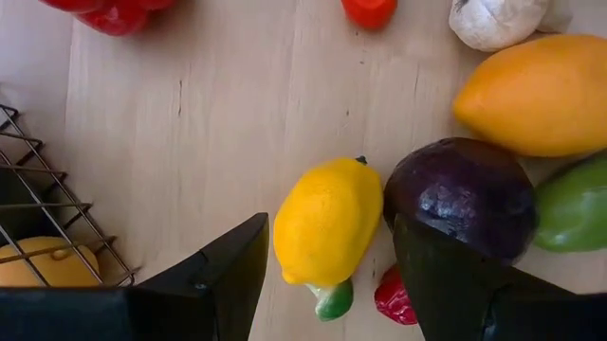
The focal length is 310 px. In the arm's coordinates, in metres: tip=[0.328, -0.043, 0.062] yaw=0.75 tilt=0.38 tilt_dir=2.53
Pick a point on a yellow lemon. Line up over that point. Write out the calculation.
Yellow lemon: pixel (326, 223)
Spot straight below the gripper: (334, 218)
Error right in the image: about -0.003 m
Error up in the image: about -0.002 m
Image right, in the arm's axes = (cos(yaw), sin(yaw)) = (cos(0.75), sin(0.75)) = (0.732, 0.682)
Image up, in the arm's axes = (-sin(yaw), cos(yaw)) = (-0.682, 0.732)
Move = error right * image right + error up * image up = -0.003 * (0.732, 0.682) + (-0.002) * (-0.682, 0.732) = (-0.001, -0.004) m
Target = tip + move = (0.328, -0.043) + (-0.001, -0.004) = (0.327, -0.047) m
Distance to move = sqrt((-0.001)^2 + (-0.004)^2) = 0.004 m
Lined up already (within 0.02 m)? 0.004 < 0.02, so yes
